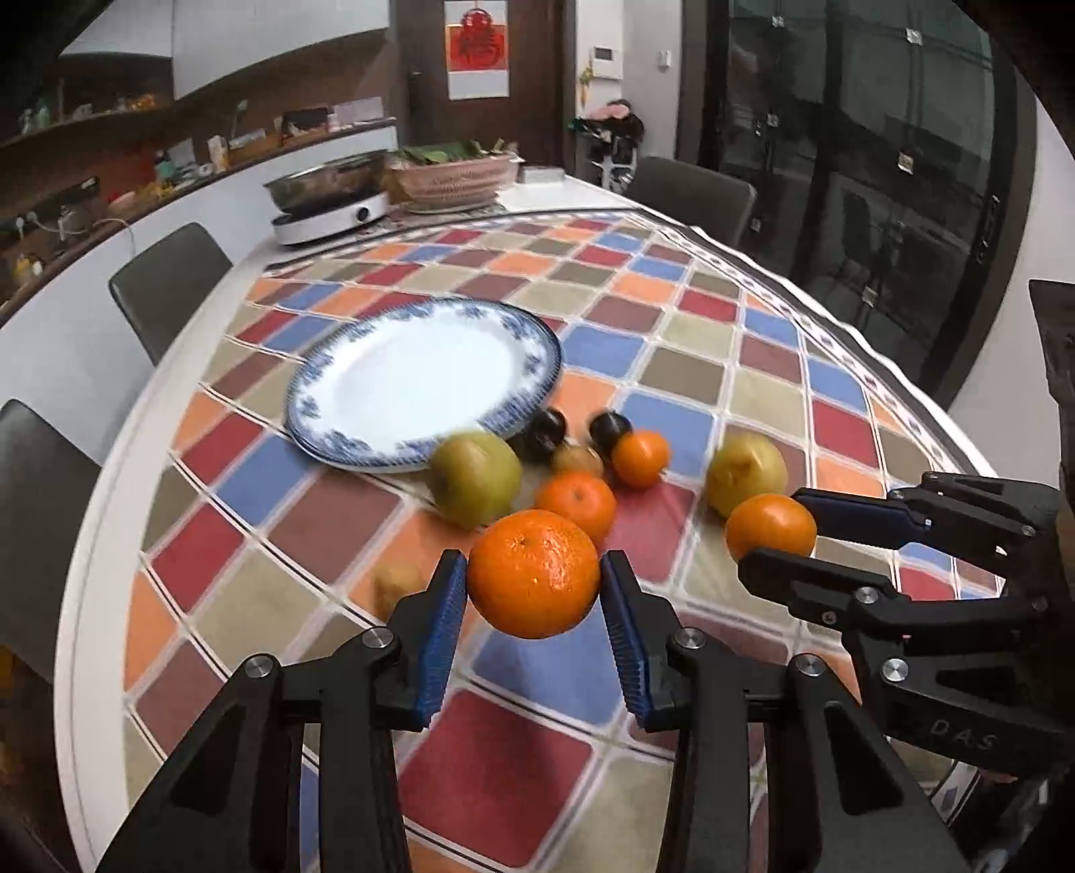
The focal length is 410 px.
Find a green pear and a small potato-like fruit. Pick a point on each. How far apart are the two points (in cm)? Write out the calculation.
Green pear: at (476, 477), depth ≈ 19.2 cm
Small potato-like fruit: at (396, 583), depth ≈ 17.1 cm
Offset in the image plane ≈ 5.8 cm
Depth offset = 19.2 - 17.1 = 2.1 cm
Straight-line distance = √(offset in the image plane² + depth offset²) = √(5.8² + 2.1²) = 6.2 cm
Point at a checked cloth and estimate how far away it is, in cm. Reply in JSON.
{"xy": [673, 348], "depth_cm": 33.8}
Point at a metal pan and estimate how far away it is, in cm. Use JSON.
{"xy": [330, 203], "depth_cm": 59.1}
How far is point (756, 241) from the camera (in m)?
1.427
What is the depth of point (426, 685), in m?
0.069
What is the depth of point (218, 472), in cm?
24.6
